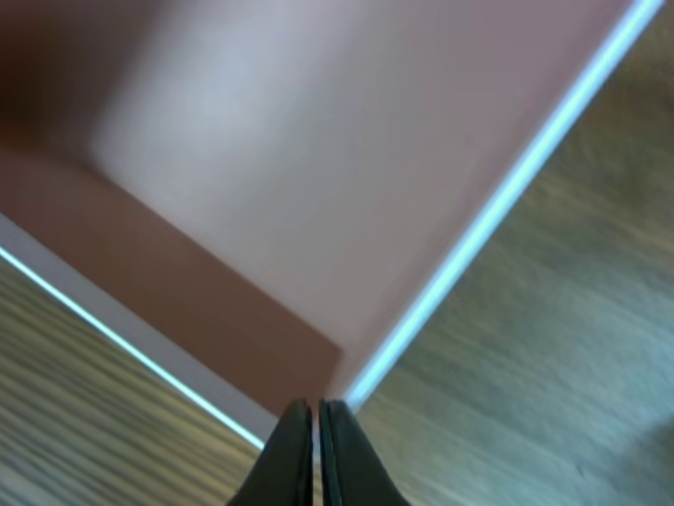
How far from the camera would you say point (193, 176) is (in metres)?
0.193

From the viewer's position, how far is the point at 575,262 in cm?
17.8

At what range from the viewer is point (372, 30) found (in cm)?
18.0

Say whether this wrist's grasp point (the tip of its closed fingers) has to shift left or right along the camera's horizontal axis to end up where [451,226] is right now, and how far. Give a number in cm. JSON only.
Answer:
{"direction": "right", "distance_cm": 4.7}

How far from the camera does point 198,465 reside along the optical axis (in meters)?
0.208

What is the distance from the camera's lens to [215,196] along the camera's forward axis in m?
0.193

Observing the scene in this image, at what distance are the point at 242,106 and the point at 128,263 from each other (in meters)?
0.083

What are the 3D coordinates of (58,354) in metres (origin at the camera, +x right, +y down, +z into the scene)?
(-0.134, 0.049, 0.214)

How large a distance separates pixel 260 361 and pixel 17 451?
5.63 inches

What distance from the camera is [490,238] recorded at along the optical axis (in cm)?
18.1

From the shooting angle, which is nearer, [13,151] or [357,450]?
[357,450]

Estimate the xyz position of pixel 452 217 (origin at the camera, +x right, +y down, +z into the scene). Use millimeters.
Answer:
(45, -14, 179)

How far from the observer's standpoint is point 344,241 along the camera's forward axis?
0.187 meters

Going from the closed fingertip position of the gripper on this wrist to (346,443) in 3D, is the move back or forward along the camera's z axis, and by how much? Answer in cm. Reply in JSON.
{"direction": "back", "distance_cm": 2.4}

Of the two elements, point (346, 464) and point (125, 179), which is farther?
point (125, 179)

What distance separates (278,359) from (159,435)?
0.075 metres

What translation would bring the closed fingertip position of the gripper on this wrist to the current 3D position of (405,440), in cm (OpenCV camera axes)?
(3.1, 4.5, 9.9)

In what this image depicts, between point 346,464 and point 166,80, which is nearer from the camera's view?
point 346,464

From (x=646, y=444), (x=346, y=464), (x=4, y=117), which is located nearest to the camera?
(x=346, y=464)

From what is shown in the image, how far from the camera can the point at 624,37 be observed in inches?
6.61

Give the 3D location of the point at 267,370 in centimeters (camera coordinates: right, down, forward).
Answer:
(-2.9, 4.8, 18.8)

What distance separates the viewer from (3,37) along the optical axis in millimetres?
198

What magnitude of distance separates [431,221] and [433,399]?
7.4 centimetres

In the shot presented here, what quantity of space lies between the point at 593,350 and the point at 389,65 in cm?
13.8

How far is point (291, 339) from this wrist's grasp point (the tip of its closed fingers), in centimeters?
9.5

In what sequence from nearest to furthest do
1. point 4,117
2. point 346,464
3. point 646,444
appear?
point 346,464
point 646,444
point 4,117
